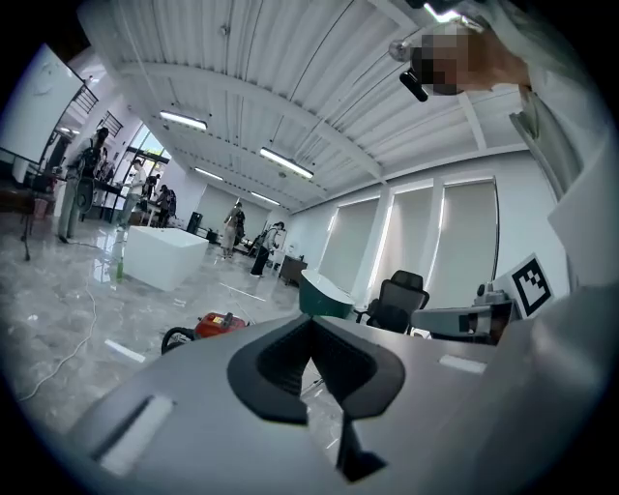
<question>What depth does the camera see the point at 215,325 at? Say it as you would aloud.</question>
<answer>Sixty-seven centimetres.</answer>
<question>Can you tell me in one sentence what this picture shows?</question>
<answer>A fisheye view over a gripper's dark jaws shows a bright, spacious room with a marbled floor, several people standing in the background, and an office chair near tall windows with blinds.</answer>
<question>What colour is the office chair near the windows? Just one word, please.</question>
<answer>Black</answer>
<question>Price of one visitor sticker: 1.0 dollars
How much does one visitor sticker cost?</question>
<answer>One visitor sticker costs 1.0 dollars.</answer>
